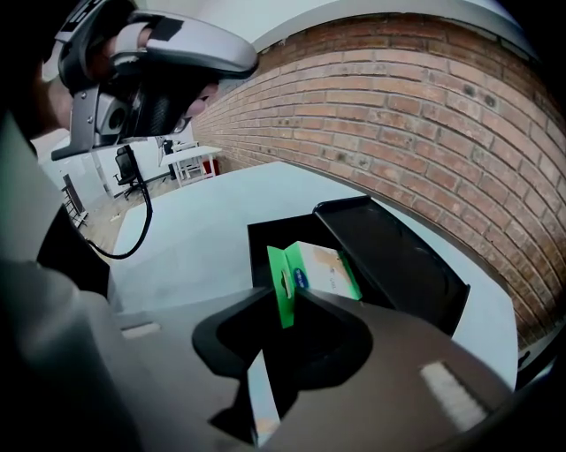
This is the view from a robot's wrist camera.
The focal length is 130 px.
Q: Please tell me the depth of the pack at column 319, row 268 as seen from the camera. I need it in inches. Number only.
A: 5.2
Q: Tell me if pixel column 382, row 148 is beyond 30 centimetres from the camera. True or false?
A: true
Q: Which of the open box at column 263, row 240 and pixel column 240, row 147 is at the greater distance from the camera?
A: pixel column 240, row 147
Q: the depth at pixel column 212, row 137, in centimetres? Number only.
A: 155.6
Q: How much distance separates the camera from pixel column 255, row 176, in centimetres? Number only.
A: 51.7
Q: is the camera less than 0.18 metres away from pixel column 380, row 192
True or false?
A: false
